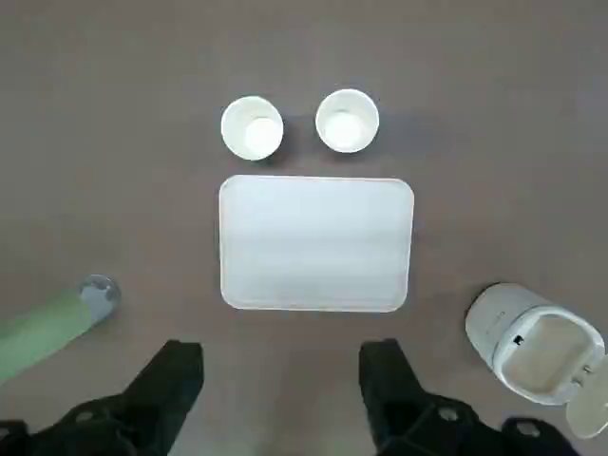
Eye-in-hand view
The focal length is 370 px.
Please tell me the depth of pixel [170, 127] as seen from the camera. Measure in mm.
about 567 mm
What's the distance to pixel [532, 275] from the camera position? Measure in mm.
about 602 mm
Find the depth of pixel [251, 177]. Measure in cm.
about 57.4 cm
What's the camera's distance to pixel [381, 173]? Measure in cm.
about 57.5 cm
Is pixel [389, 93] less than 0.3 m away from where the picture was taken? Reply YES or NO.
NO
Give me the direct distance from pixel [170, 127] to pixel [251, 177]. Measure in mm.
about 146 mm
